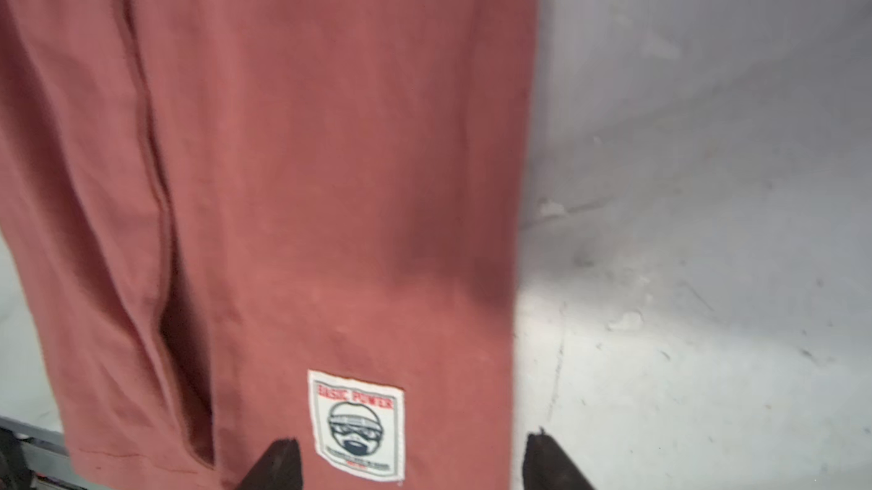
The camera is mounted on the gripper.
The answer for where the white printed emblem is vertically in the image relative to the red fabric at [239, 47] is down.
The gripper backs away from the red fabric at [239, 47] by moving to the right.
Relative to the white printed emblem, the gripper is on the right.
